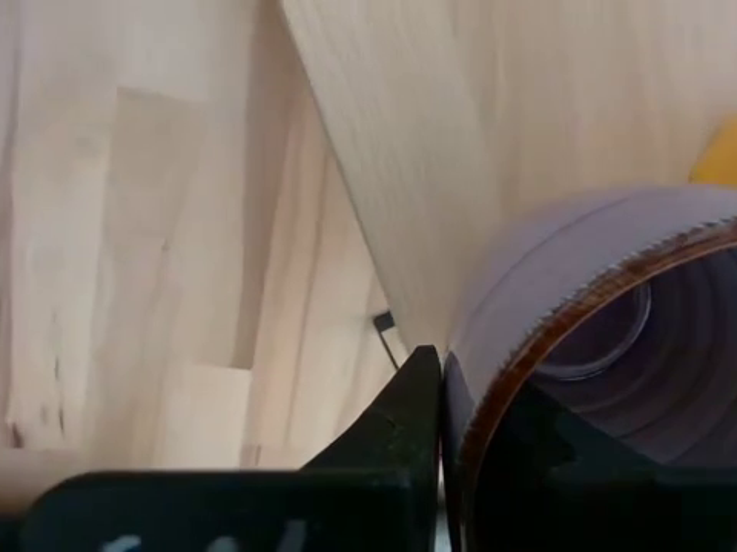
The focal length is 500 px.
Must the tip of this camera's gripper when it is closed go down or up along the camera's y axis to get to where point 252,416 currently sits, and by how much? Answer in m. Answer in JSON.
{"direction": "down", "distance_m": 0.070}

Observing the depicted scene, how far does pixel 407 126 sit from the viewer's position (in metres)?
0.16

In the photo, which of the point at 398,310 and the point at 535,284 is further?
the point at 398,310

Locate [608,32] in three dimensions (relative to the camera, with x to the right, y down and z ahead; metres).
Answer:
(0.085, -0.086, 0.169)

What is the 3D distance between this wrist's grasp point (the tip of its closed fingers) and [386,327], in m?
0.22

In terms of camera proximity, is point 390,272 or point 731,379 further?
point 390,272

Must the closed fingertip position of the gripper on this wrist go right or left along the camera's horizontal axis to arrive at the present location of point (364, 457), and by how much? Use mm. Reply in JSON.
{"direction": "left", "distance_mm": 20}

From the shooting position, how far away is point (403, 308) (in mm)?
175

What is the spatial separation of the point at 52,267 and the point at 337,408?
0.18 metres

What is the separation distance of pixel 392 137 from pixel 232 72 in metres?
0.16

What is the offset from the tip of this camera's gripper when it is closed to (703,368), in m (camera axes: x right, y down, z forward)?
(0.069, 0.005, 0.016)

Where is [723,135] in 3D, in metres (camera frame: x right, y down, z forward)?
(0.135, -0.054, 0.178)

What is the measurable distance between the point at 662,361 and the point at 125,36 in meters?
0.30

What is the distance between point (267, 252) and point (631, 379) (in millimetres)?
222

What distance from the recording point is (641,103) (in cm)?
17.5

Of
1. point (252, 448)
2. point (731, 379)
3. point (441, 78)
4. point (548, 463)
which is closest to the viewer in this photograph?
point (548, 463)

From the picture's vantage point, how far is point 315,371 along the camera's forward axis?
0.32m

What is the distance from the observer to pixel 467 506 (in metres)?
0.07

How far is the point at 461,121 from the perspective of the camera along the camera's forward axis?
166 mm

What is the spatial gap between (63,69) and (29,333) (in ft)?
0.48

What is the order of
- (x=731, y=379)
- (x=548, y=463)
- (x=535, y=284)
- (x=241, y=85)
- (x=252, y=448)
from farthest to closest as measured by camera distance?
(x=252, y=448) → (x=241, y=85) → (x=731, y=379) → (x=535, y=284) → (x=548, y=463)

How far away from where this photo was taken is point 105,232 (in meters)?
0.29

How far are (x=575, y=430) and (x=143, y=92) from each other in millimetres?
290

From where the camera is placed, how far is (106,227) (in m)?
0.29

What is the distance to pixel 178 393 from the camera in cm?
31.3

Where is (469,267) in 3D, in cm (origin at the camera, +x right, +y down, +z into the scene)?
(3.6, -0.3, 17.6)

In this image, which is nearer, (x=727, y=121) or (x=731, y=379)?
(x=731, y=379)
